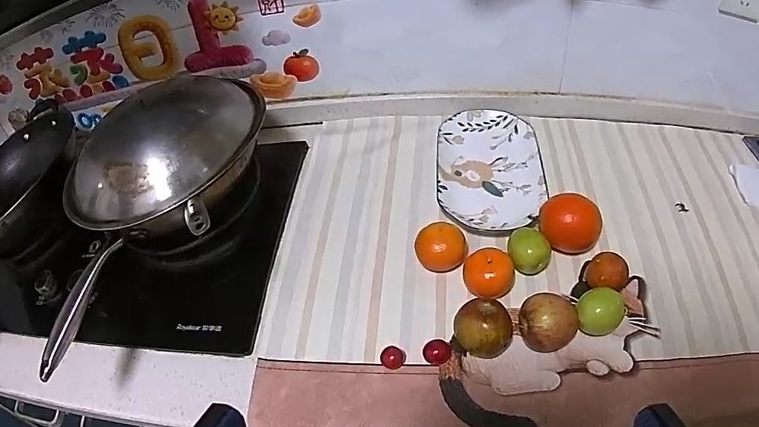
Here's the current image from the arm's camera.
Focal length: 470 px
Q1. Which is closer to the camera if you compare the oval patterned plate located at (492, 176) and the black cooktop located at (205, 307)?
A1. the black cooktop

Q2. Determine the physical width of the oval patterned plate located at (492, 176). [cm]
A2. around 16.0 centimetres

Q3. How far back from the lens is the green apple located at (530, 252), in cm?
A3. around 57.4 centimetres

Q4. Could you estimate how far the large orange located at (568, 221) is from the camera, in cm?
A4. around 57.9 centimetres

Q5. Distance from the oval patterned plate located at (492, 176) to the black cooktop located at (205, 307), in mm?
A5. around 455 millimetres

